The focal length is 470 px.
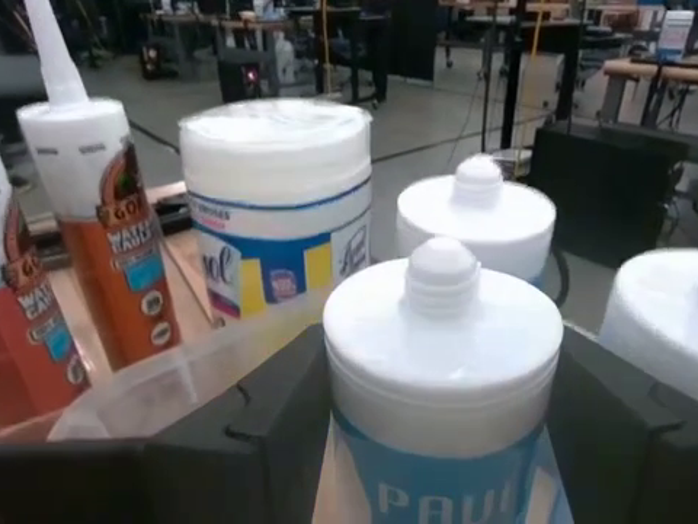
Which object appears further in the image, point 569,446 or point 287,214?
point 287,214

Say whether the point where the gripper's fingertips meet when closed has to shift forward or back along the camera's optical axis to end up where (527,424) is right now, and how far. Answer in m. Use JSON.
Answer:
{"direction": "back", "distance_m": 0.024}

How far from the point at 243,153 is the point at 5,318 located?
12.8 centimetres

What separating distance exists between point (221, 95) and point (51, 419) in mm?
5454

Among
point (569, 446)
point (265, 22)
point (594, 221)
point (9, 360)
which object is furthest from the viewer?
point (265, 22)

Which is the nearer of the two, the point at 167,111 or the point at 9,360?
the point at 9,360

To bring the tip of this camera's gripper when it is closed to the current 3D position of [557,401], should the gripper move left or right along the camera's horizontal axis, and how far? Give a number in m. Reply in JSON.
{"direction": "right", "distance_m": 0.020}

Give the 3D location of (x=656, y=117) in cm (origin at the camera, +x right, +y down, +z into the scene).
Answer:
(154.7, -72.9, 224.3)

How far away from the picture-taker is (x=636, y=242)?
6.348 feet

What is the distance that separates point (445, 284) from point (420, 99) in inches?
213.95

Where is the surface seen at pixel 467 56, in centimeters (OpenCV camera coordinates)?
(161.4, -279.3, 628.0)

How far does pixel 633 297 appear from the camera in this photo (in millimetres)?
102

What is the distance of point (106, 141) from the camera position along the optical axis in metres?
0.256

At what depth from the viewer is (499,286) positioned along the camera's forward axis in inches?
3.89

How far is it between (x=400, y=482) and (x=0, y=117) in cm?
91.3

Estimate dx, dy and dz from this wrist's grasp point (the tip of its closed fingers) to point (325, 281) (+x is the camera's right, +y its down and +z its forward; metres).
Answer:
(-0.032, -0.008, 0.161)

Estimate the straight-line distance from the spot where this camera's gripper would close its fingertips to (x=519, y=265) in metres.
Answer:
0.044

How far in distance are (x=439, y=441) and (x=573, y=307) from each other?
194.5 centimetres

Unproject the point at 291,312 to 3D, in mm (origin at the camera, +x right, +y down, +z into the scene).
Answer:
(-26, 23, 222)

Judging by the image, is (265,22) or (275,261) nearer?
(275,261)

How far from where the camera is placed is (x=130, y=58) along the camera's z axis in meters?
6.499

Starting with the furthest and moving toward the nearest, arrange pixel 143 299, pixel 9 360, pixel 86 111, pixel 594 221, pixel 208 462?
pixel 594 221, pixel 143 299, pixel 86 111, pixel 9 360, pixel 208 462

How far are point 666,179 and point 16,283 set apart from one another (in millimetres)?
2138

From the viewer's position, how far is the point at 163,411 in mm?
190

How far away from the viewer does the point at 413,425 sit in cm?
8.2

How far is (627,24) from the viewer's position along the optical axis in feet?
14.295

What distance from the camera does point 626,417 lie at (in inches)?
2.50
